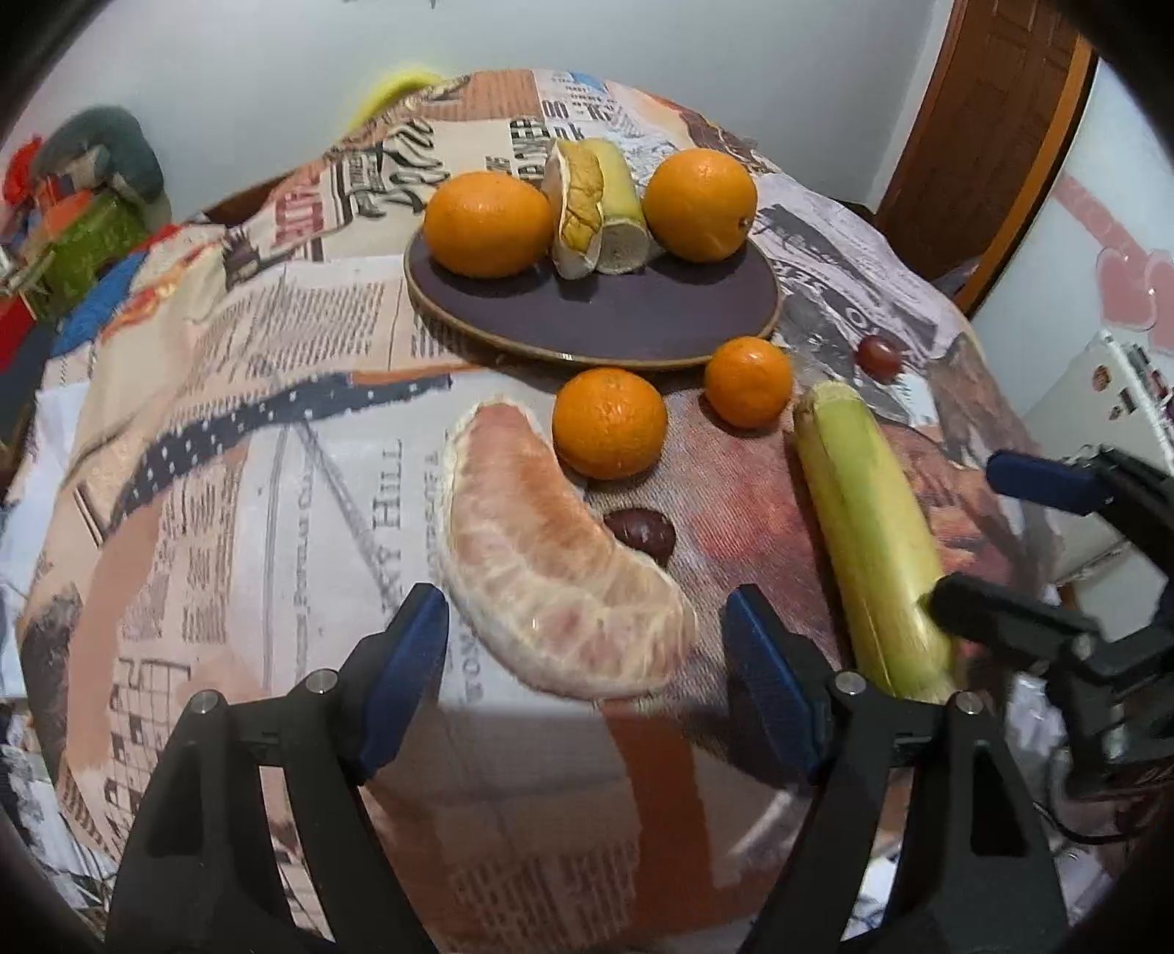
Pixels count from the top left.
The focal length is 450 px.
which of the dark round plate and the peeled pomelo wedge does the camera see from farther away
Answer:
the dark round plate
Give your best guess for how wide the peeled pomelo wedge is. Answer in m.
Answer:
0.044m
